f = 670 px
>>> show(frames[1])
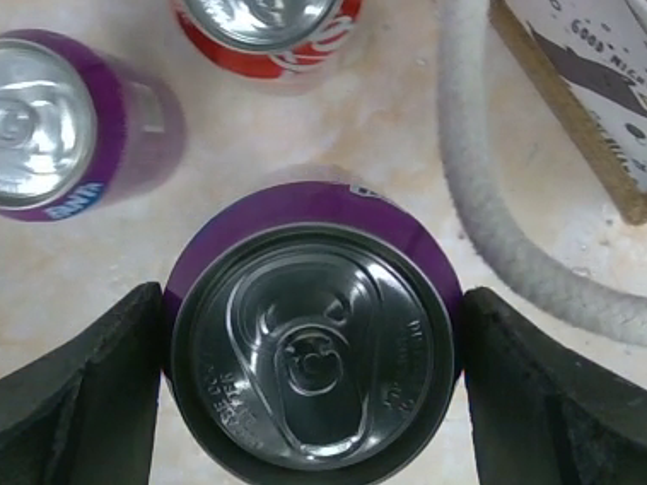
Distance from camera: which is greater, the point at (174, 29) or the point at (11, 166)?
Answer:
Given the point at (174, 29) and the point at (11, 166), the farther one from the lens is the point at (174, 29).
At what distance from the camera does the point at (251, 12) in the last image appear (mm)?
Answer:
Seen from the camera, the point at (251, 12) in the last image lies at a depth of 202 mm.
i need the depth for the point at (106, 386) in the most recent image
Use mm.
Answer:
The depth of the point at (106, 386) in the most recent image is 100 mm.
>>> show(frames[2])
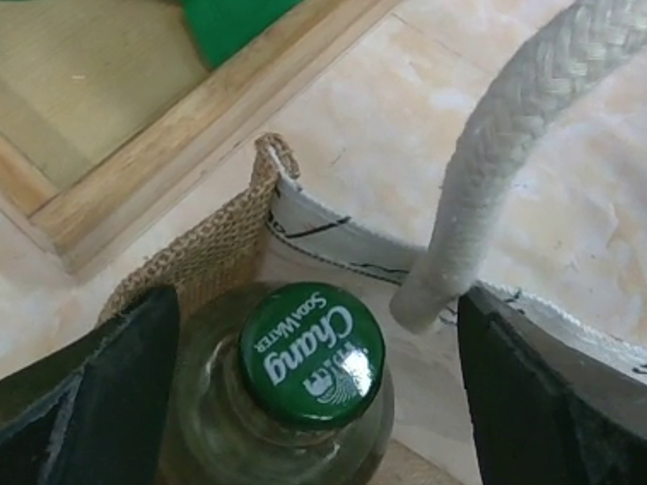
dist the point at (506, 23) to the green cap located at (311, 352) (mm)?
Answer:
The vector from the point at (506, 23) to the green cap located at (311, 352) has a length of 318 mm.
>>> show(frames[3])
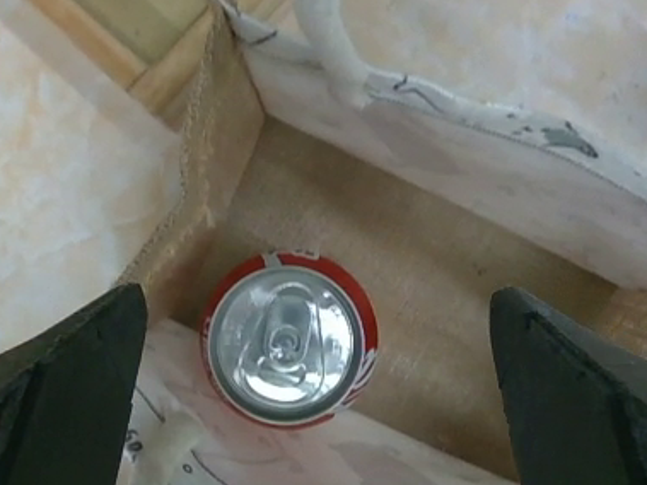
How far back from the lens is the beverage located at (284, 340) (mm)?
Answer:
From the viewpoint of this photo, the beverage located at (284, 340) is 228 mm away.
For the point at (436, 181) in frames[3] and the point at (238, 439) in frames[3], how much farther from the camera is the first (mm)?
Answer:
Along the optical axis, the point at (436, 181) in frames[3] is offset behind the point at (238, 439) in frames[3] by 72 mm.
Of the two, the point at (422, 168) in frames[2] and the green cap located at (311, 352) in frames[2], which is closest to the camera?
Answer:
Between the point at (422, 168) in frames[2] and the green cap located at (311, 352) in frames[2], the one that comes first in depth is the green cap located at (311, 352) in frames[2].
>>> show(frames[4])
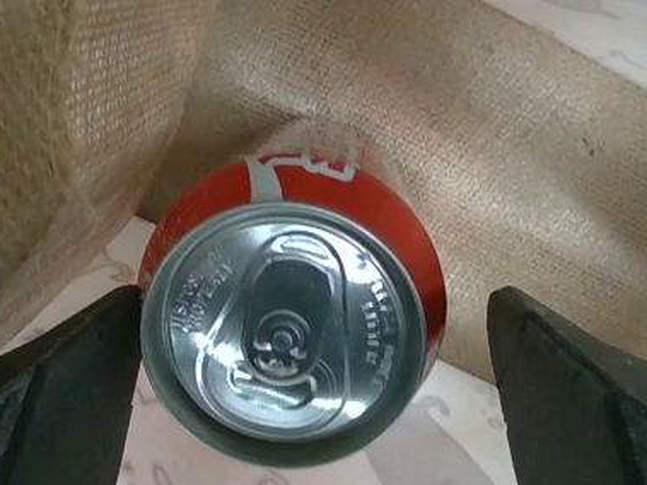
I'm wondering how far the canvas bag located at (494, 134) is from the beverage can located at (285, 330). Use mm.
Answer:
Straight-line distance, the beverage can located at (285, 330) to the canvas bag located at (494, 134): 123 mm.
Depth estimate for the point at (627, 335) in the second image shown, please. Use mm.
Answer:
The point at (627, 335) in the second image shown is at a depth of 321 mm.
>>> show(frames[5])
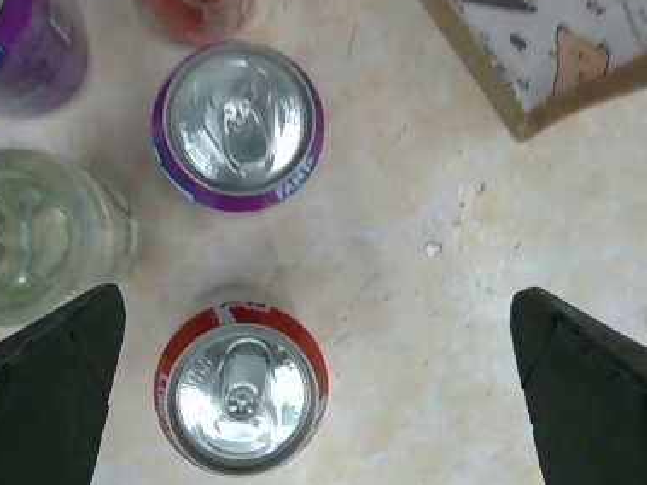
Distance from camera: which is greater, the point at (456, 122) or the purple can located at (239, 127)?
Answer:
In terms of distance to the camera, between the point at (456, 122) and the purple can located at (239, 127) the larger belongs to the point at (456, 122).
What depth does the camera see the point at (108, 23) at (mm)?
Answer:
From the viewpoint of this photo, the point at (108, 23) is 338 mm away.
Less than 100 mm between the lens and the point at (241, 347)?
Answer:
no
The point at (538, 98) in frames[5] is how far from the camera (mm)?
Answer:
The distance between the lens and the point at (538, 98) in frames[5] is 345 mm.
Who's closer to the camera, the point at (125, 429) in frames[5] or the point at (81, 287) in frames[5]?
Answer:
Between the point at (125, 429) in frames[5] and the point at (81, 287) in frames[5], the one more in the foreground is the point at (81, 287) in frames[5].
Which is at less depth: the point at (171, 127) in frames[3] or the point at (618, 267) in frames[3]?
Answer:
Of the point at (171, 127) in frames[3] and the point at (618, 267) in frames[3], nearest the camera position is the point at (618, 267) in frames[3].
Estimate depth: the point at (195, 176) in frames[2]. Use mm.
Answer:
The photo places the point at (195, 176) in frames[2] at a depth of 295 mm.
